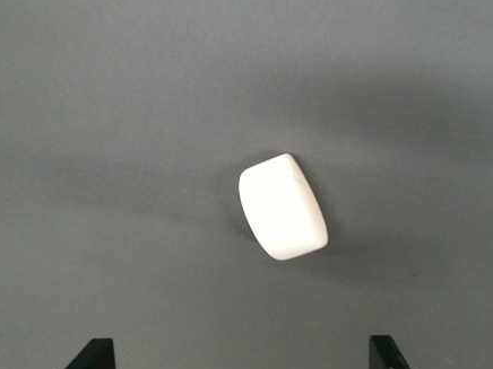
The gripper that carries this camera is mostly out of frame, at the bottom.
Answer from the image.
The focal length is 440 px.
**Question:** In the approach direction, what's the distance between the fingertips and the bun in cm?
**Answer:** 9.2 centimetres

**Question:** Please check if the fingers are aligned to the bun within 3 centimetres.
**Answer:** no

